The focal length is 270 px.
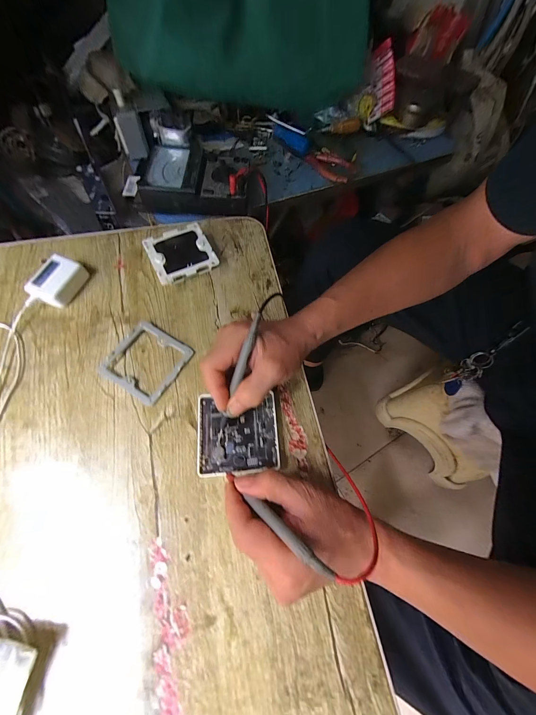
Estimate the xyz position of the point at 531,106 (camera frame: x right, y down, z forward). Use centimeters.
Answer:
(85.1, -81.0, 86.4)

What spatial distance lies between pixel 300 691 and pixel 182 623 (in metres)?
0.116

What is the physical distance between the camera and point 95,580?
0.843 feet

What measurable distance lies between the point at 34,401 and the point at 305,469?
32.2cm

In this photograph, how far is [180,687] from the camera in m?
0.229

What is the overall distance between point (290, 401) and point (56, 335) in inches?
12.29

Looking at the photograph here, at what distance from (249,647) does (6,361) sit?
408mm

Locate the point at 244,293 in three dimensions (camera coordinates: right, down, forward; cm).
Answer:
(-3.3, -9.1, 38.2)

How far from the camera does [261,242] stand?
422 millimetres

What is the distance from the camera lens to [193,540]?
0.879ft

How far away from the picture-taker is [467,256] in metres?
0.308

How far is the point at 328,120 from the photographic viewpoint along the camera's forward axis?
1.801 ft

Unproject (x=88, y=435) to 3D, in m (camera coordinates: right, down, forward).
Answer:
(-0.203, 0.088, 0.302)

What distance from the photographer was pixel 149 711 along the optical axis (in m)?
0.221

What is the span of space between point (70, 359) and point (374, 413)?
30.54 inches

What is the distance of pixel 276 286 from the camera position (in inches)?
15.48

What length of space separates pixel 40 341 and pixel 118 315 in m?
0.098

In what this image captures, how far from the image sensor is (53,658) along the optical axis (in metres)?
0.233

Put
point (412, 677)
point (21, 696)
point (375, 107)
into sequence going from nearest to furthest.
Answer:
point (21, 696)
point (412, 677)
point (375, 107)

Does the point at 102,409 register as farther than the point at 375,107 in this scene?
No

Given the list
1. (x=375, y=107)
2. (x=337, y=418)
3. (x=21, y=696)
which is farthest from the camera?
(x=337, y=418)

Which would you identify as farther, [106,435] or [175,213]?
[175,213]

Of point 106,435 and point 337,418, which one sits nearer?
point 106,435
